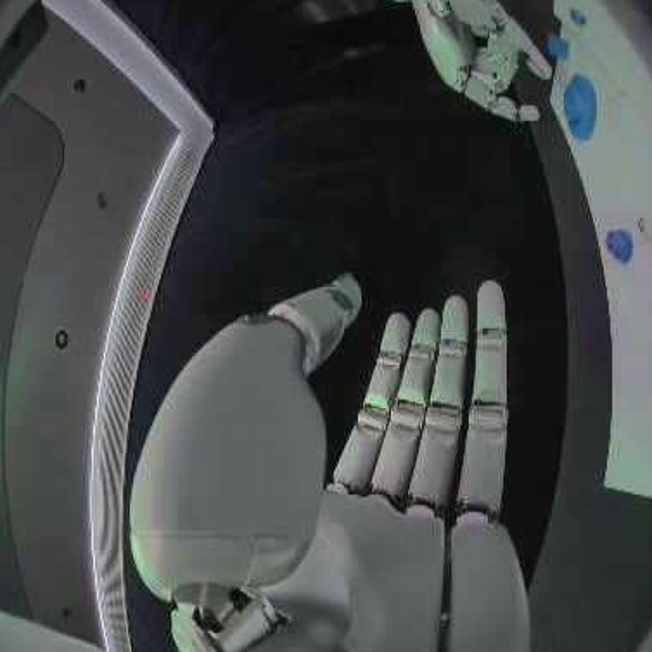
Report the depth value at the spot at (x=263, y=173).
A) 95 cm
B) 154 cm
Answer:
A
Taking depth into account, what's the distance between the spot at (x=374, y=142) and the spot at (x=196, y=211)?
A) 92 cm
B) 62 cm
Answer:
A
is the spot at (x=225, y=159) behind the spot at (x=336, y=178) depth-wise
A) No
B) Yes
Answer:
B
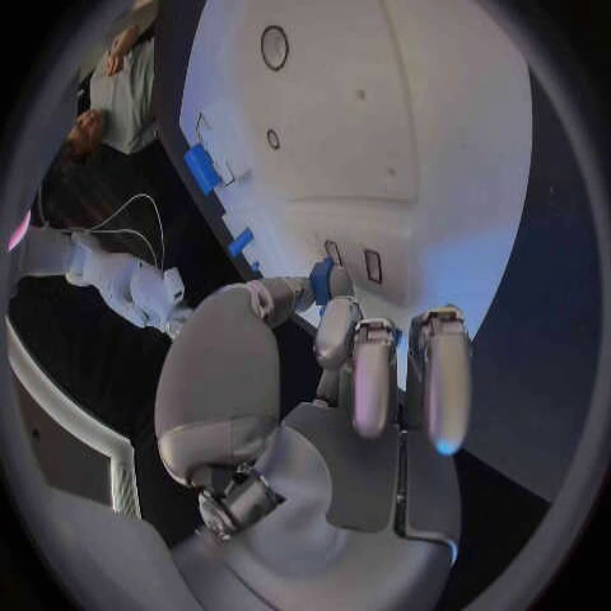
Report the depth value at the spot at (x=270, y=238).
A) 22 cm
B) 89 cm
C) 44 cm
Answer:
A
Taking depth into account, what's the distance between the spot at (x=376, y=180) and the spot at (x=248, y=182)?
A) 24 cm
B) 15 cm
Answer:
B
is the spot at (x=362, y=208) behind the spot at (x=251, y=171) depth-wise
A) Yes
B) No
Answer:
B
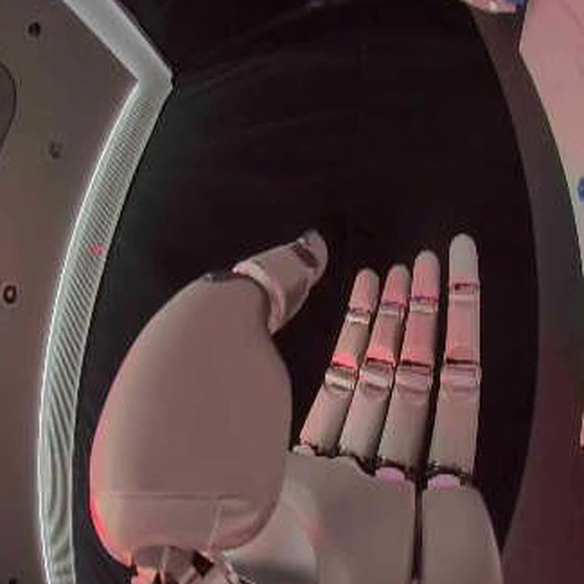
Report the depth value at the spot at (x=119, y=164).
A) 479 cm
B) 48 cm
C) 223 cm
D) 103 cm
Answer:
D
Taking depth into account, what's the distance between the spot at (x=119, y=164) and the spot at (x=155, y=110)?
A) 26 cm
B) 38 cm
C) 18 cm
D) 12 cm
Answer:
B
